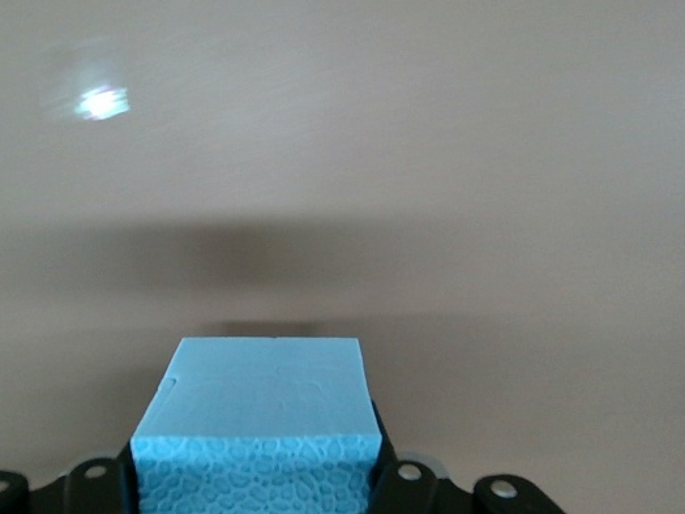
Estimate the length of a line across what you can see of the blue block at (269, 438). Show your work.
True span: about 5.7 cm
Edge pixels: (132, 438), (380, 438)
Span in the image = 380 - 132 = 248 px
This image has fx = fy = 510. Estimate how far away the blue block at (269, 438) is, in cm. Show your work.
Depth = focal length * true span / span in the image = 510 * 5.7 / 248 = 11.7 cm
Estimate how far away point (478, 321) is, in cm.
21.4
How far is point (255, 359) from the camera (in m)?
0.150
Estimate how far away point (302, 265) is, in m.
0.203
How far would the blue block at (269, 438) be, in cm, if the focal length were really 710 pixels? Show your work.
Depth = focal length * true span / span in the image = 710 * 5.7 / 248 = 16.3 cm
